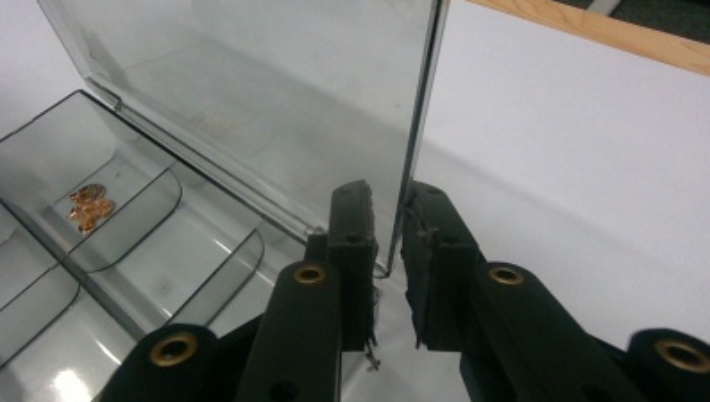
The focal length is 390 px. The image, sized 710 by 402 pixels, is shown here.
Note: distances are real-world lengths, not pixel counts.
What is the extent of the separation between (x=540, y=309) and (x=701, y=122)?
9.04 inches

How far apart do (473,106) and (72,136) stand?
0.219 m

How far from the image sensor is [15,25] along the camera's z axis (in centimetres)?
30.5

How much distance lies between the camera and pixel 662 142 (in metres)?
0.210

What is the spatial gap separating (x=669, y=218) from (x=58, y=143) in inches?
11.82

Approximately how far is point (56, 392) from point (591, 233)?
24.1 centimetres

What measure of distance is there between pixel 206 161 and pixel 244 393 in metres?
0.128

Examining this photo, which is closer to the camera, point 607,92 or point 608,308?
point 608,308

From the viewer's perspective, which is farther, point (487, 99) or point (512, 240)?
point (487, 99)

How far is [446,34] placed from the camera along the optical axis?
0.270 m

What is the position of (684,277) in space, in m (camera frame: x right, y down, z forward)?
(0.142, 0.033, 0.170)

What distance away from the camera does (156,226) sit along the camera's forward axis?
19.4cm

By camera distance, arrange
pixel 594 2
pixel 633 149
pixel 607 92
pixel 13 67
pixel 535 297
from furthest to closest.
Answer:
pixel 594 2 → pixel 13 67 → pixel 607 92 → pixel 633 149 → pixel 535 297

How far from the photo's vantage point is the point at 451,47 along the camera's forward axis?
0.860ft

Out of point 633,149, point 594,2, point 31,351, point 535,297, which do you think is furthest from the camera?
point 594,2

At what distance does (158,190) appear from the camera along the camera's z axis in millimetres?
183

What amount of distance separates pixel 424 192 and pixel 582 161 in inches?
5.89

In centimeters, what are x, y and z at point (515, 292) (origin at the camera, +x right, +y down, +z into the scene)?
(2.8, 1.6, 6.7)

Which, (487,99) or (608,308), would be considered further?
(487,99)

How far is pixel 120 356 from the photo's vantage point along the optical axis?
0.160 meters

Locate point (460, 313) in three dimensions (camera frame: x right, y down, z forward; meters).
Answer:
(0.021, 0.023, 0.079)

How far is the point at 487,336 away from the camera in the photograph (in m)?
0.064

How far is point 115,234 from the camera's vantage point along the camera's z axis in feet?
0.577
